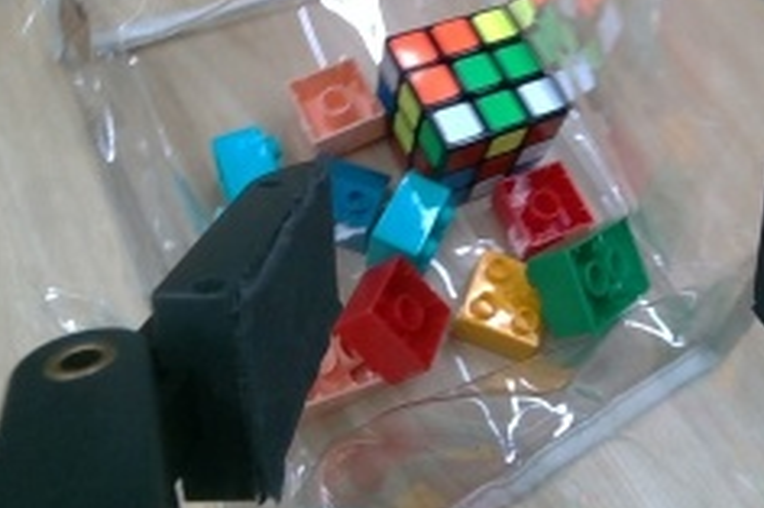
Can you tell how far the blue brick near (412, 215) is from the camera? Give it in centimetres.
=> 26.3 cm
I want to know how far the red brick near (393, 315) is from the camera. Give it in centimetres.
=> 24.3 cm
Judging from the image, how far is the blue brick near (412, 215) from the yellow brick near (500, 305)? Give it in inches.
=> 1.9 in
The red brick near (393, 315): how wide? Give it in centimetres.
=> 3.7 cm
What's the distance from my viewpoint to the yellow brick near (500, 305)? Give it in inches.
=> 10.6 in
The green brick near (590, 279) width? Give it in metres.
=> 0.041 m
